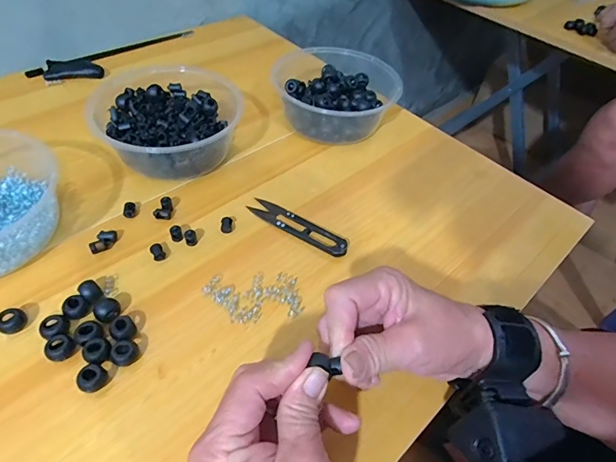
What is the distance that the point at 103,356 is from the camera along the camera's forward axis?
0.861 feet

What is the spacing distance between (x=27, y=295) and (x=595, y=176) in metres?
0.83

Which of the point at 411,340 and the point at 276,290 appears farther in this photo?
the point at 276,290

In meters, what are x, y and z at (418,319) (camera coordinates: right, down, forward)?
(0.061, 0.049, 0.217)

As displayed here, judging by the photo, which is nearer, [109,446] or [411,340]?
[411,340]

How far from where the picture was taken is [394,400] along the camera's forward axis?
10.70 inches

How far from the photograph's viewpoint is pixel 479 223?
37.8 centimetres

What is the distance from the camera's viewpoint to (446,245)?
358mm

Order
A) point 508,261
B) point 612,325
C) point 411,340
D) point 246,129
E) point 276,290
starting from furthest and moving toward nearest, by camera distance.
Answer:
point 612,325 > point 246,129 > point 508,261 > point 276,290 > point 411,340

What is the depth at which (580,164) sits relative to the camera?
691mm

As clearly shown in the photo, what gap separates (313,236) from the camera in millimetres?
353

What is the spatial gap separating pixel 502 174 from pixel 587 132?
35.1cm

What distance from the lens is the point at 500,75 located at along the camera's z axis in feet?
3.50

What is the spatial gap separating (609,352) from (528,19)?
0.62 m

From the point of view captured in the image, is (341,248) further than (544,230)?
No

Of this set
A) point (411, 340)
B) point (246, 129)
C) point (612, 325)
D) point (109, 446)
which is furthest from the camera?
point (612, 325)

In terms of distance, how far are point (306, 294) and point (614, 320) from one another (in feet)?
2.50

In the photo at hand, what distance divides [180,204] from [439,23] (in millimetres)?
1035

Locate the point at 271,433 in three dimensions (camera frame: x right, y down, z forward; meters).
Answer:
(-0.018, 0.100, 0.195)

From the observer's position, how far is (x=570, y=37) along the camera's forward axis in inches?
24.84

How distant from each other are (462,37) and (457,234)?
960mm

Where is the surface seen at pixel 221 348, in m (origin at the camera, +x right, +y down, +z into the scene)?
(-0.062, 0.084, 0.282)

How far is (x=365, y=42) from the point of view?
0.85 meters
